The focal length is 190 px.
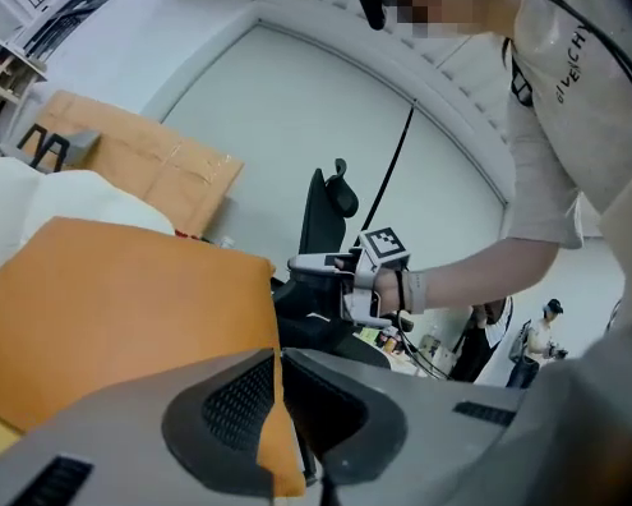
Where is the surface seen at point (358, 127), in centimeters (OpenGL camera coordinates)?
(36.5, 99.7, -140.2)

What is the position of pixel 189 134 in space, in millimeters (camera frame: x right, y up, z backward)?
(-856, 854, -1049)

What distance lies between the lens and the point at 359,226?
1.399 m

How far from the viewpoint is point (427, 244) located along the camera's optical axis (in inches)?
62.39

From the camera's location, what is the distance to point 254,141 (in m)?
1.181

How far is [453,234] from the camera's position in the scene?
169.2 centimetres

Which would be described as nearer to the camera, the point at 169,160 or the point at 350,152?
the point at 169,160

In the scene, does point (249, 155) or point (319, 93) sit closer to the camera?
point (249, 155)

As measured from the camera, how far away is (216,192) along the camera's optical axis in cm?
90.1

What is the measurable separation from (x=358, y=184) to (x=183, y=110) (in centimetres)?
143.1

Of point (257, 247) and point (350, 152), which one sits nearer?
point (257, 247)

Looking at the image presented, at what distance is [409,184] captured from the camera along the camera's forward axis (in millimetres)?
1527

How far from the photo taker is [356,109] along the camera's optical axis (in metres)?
1.402

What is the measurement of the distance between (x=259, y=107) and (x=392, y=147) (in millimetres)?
1098

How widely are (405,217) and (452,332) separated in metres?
1.128

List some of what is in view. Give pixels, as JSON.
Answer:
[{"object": "cushion", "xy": [116, 304]}]

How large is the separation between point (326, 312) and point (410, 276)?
154 mm

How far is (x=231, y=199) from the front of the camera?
114.7cm
